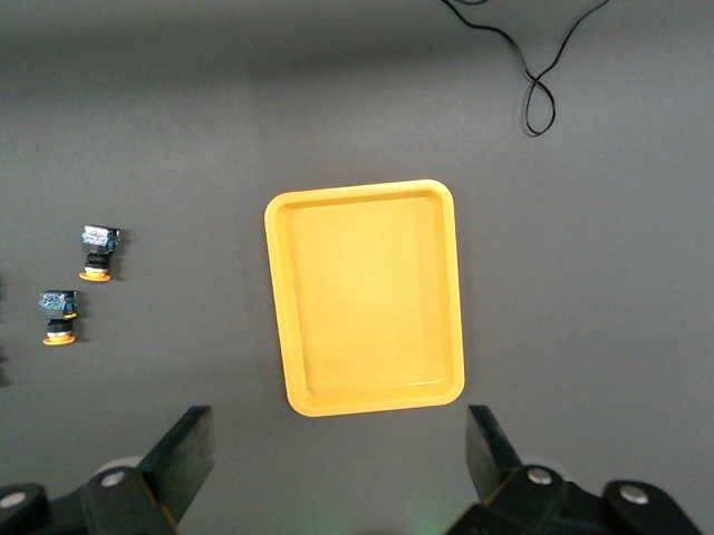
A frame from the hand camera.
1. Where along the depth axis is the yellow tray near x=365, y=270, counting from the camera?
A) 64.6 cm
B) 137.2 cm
A
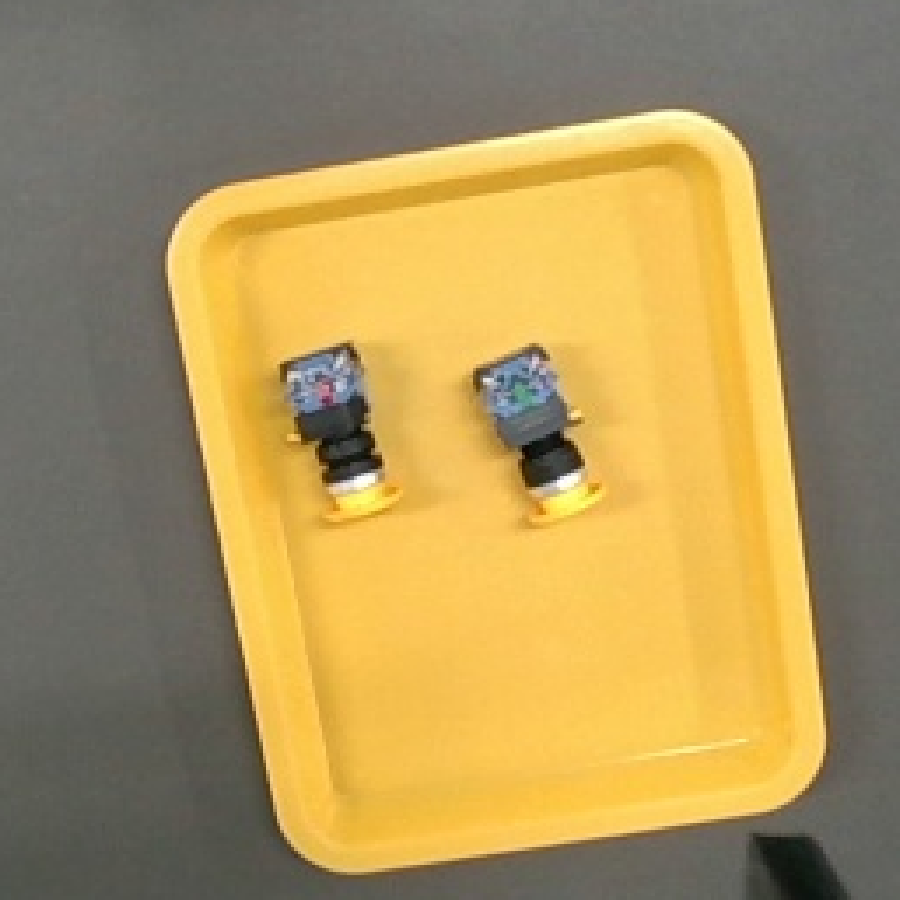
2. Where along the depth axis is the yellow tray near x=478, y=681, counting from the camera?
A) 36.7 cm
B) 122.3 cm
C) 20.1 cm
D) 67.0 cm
D
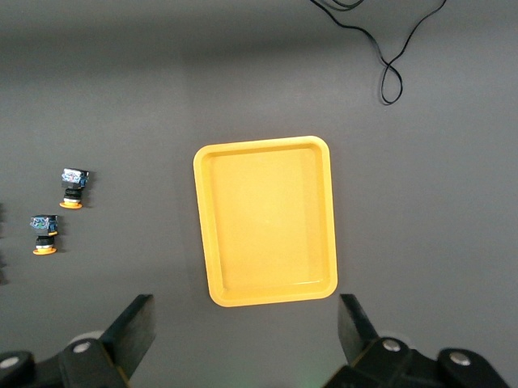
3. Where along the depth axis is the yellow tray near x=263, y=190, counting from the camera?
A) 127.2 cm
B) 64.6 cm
B
